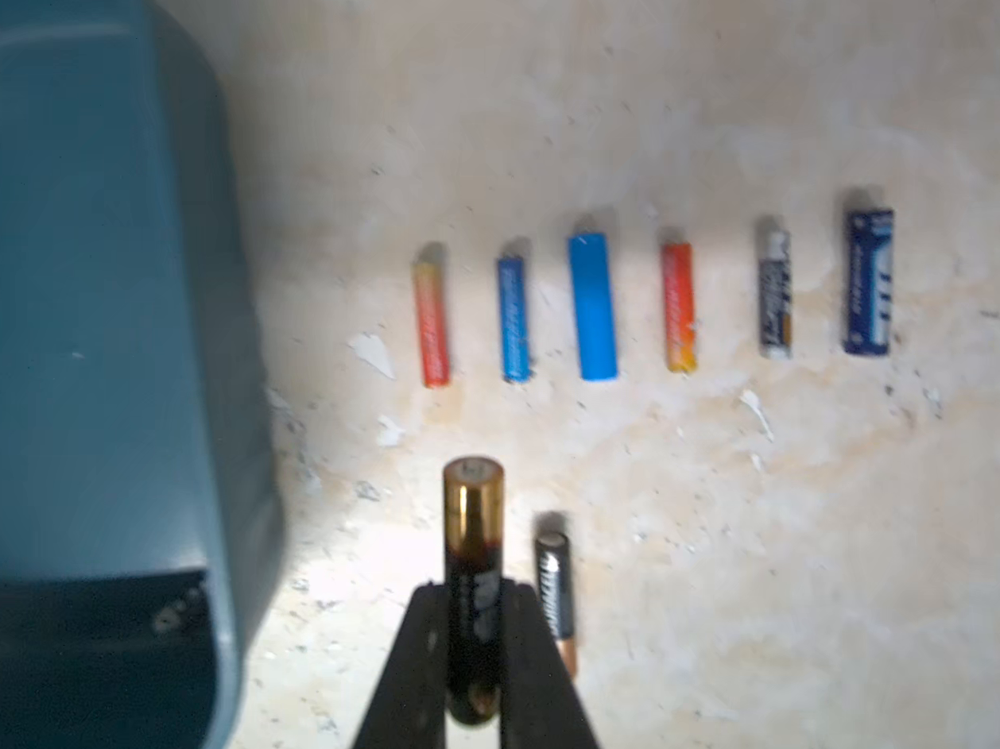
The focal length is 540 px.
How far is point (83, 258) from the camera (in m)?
0.199
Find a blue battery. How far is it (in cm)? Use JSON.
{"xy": [872, 224], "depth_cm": 18.2}
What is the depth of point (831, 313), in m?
0.195
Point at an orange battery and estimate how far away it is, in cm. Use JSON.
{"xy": [676, 253], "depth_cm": 18.7}
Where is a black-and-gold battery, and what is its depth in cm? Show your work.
Location: (474, 475)
Opposite edges: (473, 457), (473, 724)
Span in the image = 724 − 457 = 267 px
Physical span ≈ 4.2 cm
Depth = focal length × physical span / span in the image = 540 × 4.2 / 267 = 8.5 cm
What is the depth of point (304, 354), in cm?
20.2
